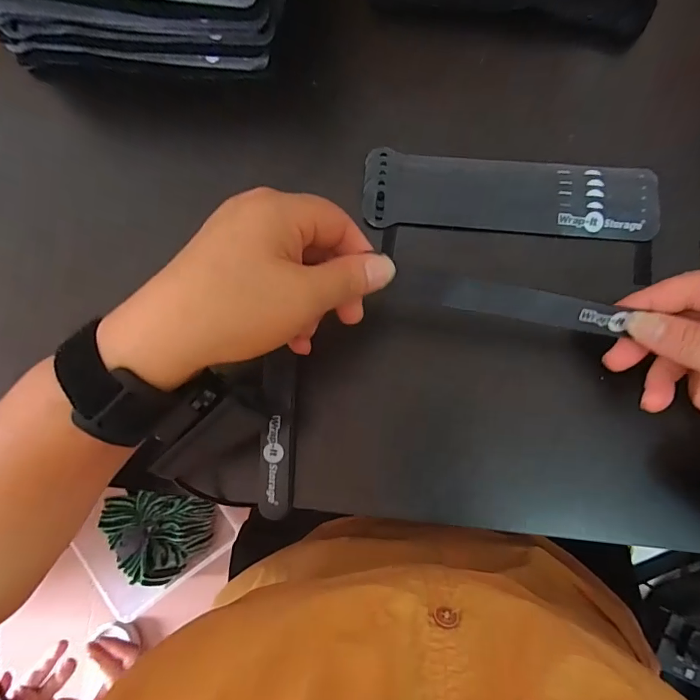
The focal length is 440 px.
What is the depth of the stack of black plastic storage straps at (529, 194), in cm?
31.0
